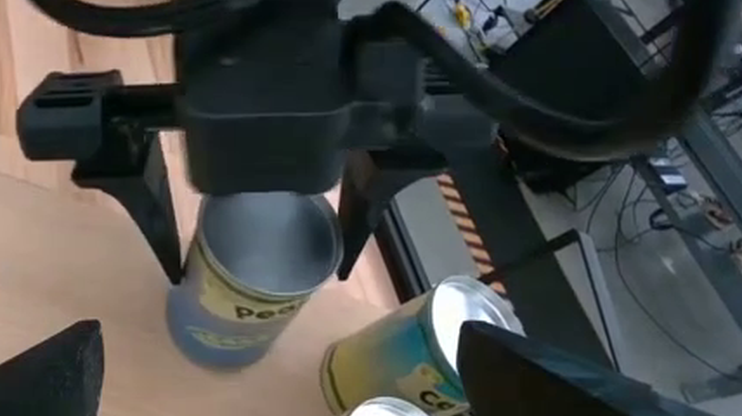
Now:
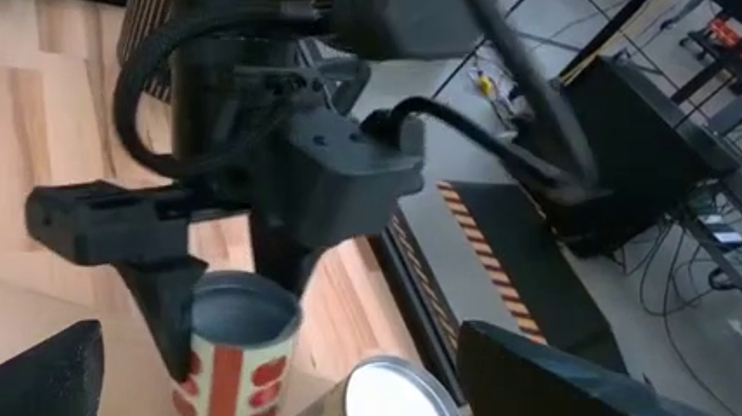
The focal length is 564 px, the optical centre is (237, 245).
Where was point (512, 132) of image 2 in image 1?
[483, 64]
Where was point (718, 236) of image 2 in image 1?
[664, 178]
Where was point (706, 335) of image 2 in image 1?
[640, 271]
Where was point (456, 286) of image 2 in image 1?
[416, 214]
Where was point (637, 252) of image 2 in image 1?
[588, 190]
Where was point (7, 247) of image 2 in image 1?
out of view
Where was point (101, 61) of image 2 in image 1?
out of view
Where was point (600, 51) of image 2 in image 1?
out of view
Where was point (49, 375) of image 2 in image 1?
on the gripper
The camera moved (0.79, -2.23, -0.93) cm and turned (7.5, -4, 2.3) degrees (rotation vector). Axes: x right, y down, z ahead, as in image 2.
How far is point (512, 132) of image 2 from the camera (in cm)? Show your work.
Same point in image 1: (483, 64)
Lens distortion: small
Without the rotation = (483, 64) rotated by (-7.5, 4, -2.3) degrees = (516, 128)
Disparity in x = 516 - 512 = 4 px, too small to triangulate
Estimated depth: about 266.7 cm
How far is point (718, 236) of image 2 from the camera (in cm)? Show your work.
Same point in image 1: (664, 178)
Lens distortion: too large to triangulate
Estimated depth: about 217.0 cm
